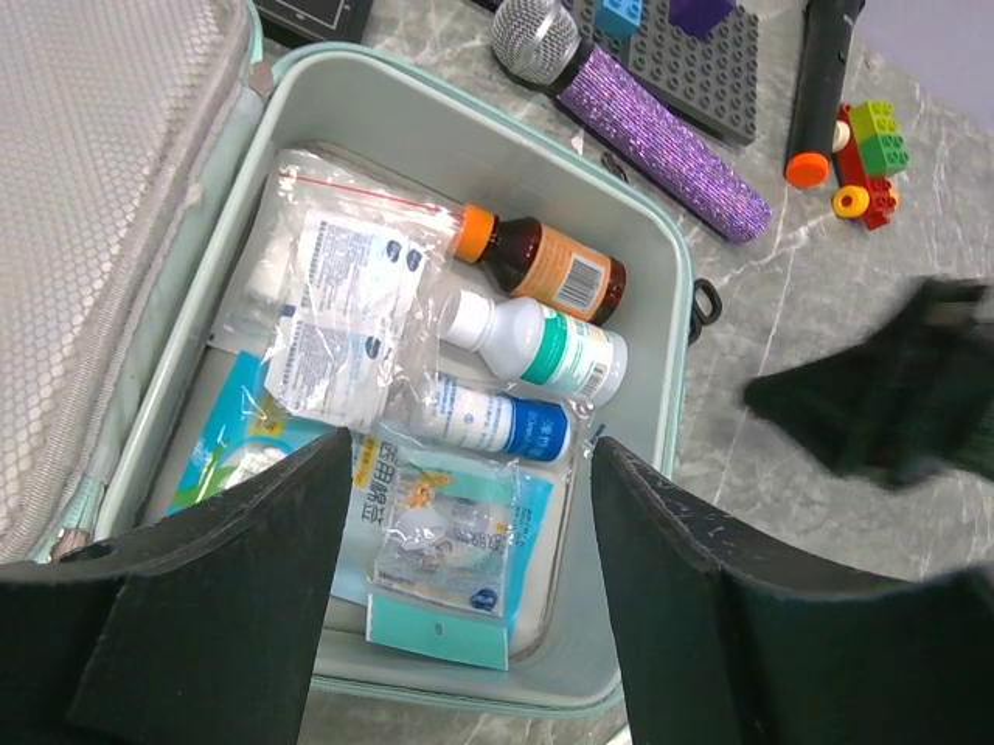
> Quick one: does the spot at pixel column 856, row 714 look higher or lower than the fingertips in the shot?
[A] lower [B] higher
[A]
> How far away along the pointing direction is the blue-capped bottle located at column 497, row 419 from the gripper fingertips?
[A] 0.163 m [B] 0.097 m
[B]
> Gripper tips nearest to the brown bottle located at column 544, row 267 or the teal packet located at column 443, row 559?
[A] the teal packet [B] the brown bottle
[A]
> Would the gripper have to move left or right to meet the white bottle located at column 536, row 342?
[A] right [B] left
[A]
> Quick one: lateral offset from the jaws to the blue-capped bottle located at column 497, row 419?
0.006 m to the right
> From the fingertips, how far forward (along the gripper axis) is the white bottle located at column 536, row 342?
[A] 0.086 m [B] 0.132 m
[B]
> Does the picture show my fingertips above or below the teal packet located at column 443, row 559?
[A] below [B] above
[B]
